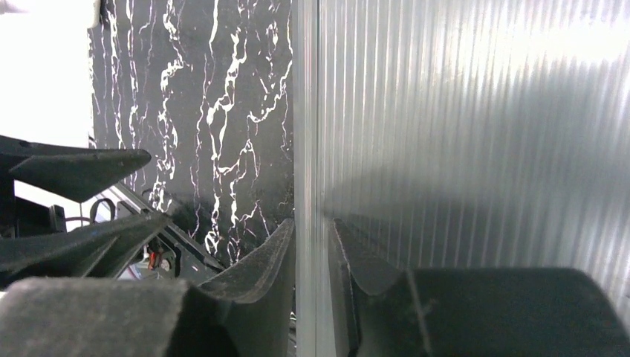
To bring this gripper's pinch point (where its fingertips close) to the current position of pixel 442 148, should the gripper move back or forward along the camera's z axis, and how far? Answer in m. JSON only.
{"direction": "back", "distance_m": 0.021}

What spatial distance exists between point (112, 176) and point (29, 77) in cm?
49.6

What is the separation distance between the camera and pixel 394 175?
14.0 centimetres

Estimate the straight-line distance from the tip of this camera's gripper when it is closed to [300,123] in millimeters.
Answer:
51

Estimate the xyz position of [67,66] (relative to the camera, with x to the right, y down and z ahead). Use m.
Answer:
(-0.478, -0.222, 0.613)

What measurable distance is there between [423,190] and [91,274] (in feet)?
0.76

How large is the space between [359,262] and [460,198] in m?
0.06

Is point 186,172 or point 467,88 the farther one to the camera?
point 186,172

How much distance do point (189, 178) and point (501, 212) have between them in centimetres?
39.7

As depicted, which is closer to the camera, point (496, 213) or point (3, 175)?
point (496, 213)

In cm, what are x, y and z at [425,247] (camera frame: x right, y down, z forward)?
(4.5, 2.7, 13.3)

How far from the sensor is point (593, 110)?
0.330 feet

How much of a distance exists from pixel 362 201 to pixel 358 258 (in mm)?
56

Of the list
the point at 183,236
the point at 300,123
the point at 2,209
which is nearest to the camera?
the point at 300,123

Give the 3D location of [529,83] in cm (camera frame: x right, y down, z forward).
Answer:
(7.3, -3.3, 10.9)

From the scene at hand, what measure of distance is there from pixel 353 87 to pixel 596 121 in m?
0.09

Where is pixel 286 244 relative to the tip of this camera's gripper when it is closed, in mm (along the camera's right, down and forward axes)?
(-9, 4, -30)

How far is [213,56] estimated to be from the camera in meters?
0.36

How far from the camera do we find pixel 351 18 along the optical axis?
139 mm

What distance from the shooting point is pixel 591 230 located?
0.348 feet

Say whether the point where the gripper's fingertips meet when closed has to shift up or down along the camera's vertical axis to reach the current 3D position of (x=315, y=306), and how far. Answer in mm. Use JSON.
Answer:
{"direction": "down", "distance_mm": 50}

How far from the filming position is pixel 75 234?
0.20m

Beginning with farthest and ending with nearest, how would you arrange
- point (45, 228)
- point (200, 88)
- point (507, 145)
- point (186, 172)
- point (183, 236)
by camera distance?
point (183, 236), point (186, 172), point (200, 88), point (45, 228), point (507, 145)

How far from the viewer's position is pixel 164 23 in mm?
402

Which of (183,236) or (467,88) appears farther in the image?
(183,236)

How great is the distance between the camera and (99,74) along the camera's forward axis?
0.55 metres

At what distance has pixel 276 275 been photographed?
0.308ft
